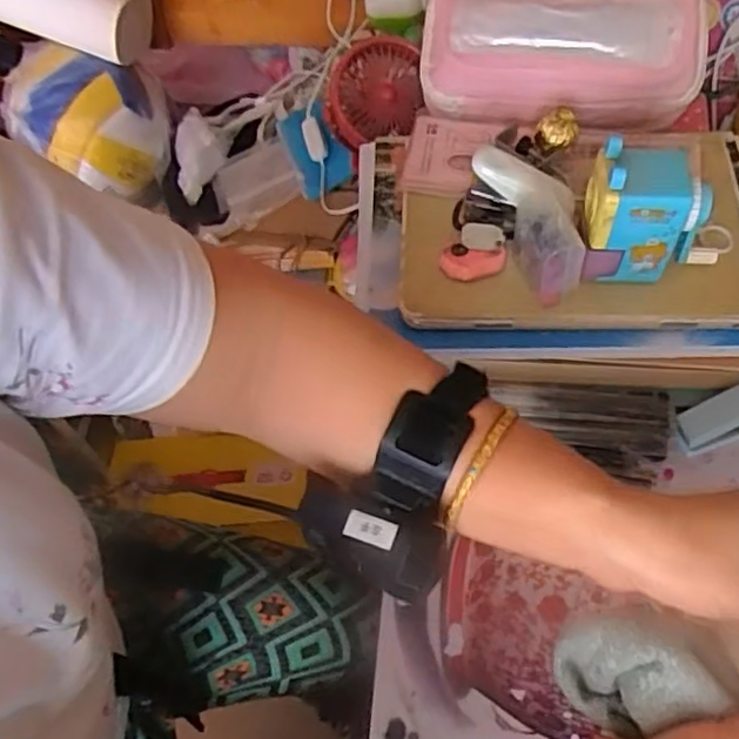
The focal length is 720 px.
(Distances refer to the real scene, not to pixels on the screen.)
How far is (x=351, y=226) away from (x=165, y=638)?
48.4cm

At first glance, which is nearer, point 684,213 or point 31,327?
point 31,327

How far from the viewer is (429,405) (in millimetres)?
330

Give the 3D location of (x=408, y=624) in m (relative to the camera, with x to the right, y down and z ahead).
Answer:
(0.024, 0.157, 0.434)

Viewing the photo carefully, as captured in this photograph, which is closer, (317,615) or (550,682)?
(550,682)

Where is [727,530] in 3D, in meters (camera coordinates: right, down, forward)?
(0.153, 0.069, 0.291)

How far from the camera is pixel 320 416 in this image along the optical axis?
0.34 meters

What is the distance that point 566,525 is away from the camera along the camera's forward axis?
0.31 meters

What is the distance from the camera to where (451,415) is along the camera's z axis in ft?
1.07

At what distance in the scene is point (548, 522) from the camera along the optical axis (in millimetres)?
311

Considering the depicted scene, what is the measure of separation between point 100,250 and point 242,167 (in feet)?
2.30

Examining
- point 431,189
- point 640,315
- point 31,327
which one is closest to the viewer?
point 31,327

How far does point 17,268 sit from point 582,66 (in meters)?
0.42

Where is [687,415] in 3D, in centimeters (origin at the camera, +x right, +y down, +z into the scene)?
(21.9, 3.2, 47.5)

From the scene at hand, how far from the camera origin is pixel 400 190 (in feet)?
1.76

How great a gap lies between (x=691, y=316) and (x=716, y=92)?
272 mm

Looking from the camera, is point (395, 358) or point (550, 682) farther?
point (550, 682)

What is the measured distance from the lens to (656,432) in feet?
1.54

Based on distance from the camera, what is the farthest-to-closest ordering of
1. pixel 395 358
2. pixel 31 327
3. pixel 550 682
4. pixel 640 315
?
pixel 640 315, pixel 550 682, pixel 395 358, pixel 31 327

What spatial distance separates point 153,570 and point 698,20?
60.8 centimetres

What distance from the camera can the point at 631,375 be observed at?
49.5cm

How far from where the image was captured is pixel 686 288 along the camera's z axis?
464 mm

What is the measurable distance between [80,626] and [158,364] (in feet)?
0.38
